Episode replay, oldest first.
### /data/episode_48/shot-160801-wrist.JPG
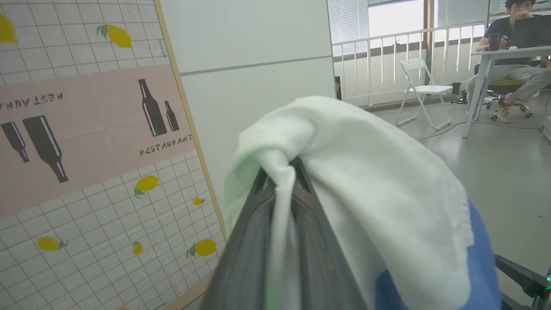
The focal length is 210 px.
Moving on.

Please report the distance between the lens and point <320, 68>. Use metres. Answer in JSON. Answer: {"answer_m": 1.21}
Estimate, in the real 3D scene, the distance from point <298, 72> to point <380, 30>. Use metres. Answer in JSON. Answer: {"answer_m": 2.58}
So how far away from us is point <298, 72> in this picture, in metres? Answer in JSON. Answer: {"answer_m": 1.11}
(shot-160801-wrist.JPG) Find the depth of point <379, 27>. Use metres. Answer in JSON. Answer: {"answer_m": 2.89}
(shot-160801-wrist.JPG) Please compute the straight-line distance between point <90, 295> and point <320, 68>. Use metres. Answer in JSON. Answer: {"answer_m": 1.39}
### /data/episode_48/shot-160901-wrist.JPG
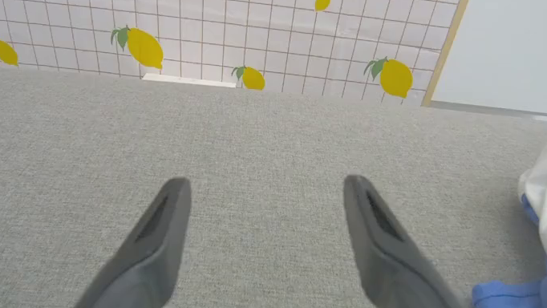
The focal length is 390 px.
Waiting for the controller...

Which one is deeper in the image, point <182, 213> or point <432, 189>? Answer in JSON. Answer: {"answer": "point <432, 189>"}
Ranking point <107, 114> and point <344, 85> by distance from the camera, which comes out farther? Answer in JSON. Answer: {"answer": "point <344, 85>"}
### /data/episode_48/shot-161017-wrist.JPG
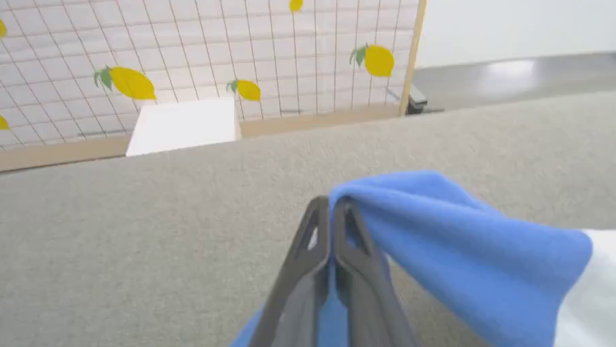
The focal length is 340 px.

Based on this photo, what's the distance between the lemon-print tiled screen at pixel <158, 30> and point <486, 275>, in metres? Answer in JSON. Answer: {"answer_m": 0.77}
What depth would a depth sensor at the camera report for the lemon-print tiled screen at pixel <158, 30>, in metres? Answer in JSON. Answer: {"answer_m": 0.70}
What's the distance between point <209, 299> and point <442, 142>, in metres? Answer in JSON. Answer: {"answer_m": 0.27}
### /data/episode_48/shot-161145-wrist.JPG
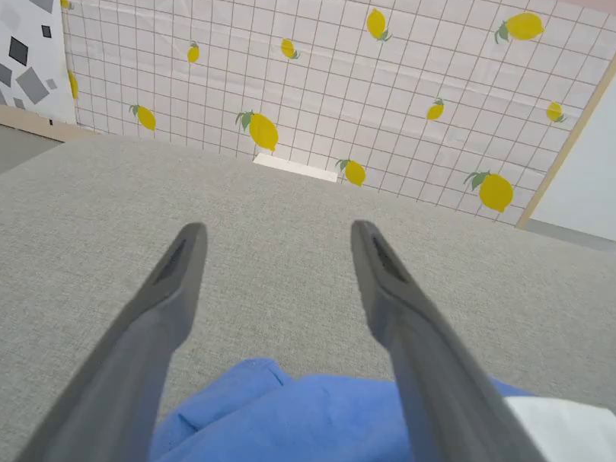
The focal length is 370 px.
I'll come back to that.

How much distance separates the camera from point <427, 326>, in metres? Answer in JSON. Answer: {"answer_m": 0.08}
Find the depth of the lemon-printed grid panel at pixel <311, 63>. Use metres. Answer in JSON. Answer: {"answer_m": 0.82}
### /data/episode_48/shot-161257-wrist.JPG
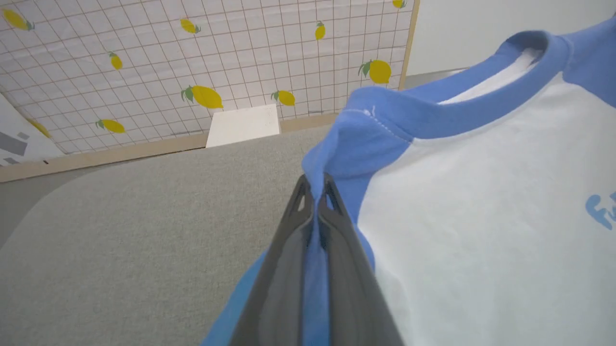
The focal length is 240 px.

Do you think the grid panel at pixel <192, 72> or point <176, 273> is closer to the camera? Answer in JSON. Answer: {"answer": "point <176, 273>"}
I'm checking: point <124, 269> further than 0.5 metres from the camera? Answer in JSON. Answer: {"answer": false}
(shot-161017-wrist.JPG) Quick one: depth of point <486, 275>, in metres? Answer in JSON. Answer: {"answer_m": 0.11}
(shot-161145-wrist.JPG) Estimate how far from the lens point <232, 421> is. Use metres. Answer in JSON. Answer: {"answer_m": 0.17}
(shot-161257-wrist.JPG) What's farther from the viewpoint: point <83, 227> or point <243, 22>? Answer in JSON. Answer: {"answer": "point <243, 22>"}
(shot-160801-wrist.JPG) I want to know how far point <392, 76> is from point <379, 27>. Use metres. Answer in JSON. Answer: {"answer_m": 0.71}
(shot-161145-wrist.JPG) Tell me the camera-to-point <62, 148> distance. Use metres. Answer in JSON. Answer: {"answer_m": 0.42}
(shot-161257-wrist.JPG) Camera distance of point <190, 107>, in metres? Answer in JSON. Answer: {"answer_m": 0.77}
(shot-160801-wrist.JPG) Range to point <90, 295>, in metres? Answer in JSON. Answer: {"answer_m": 0.62}
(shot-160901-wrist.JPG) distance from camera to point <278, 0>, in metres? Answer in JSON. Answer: {"answer_m": 0.83}
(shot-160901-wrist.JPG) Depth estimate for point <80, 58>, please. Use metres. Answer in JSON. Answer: {"answer_m": 0.89}
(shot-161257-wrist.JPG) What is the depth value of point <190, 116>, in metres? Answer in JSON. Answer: {"answer_m": 0.79}
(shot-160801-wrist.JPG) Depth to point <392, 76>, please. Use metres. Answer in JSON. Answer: {"answer_m": 3.06}
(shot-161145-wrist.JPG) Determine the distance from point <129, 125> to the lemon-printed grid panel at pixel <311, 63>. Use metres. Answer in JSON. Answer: {"answer_m": 0.54}
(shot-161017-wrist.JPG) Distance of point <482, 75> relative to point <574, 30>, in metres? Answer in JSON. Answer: {"answer_m": 0.33}
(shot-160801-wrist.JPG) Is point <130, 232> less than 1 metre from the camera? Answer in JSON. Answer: {"answer": true}
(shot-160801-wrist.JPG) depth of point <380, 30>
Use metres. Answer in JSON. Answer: {"answer_m": 2.90}
